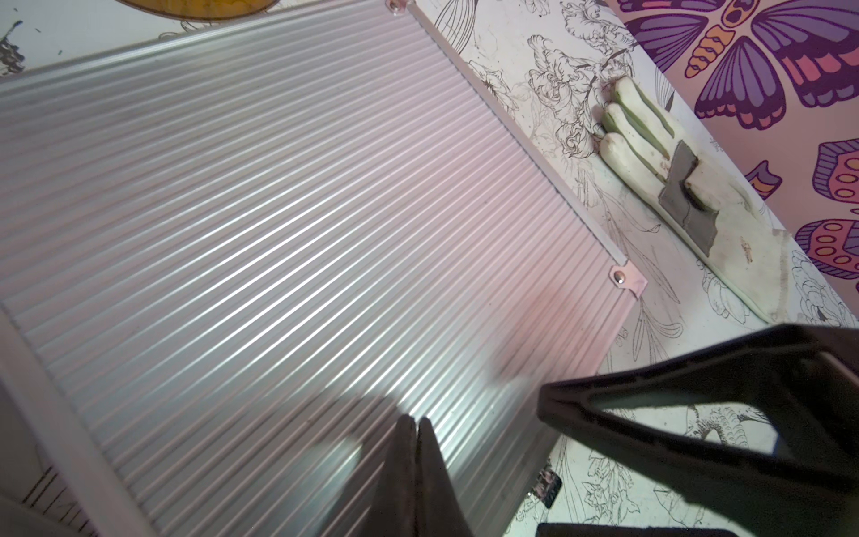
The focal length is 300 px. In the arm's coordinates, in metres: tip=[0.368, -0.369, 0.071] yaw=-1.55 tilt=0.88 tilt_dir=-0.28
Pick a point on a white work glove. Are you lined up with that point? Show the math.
White work glove: at (674, 186)
Going straight down, the gripper lands at: (417, 433)
Gap right in the image ≈ 0.299 m
Gap up in the image ≈ 0.187 m
Image right, in the arm's axes = (cos(yaw), sin(yaw)) = (cos(-1.55), sin(-1.55)) = (0.021, -1.000)
Image up, in the arm's axes = (-sin(yaw), cos(yaw)) = (1.000, 0.021)
Move = gap right × image right + gap up × image up = 0.299 × (0.021, -1.000) + 0.187 × (1.000, 0.021) = (0.193, -0.295) m
New position = tip + move = (0.368, -0.369) + (0.193, -0.295) = (0.561, -0.664) m
Distance to move = √(0.193² + (-0.295)²) = 0.353 m
Lined up (within 0.02 m)? 0.353 ≥ 0.02, so no
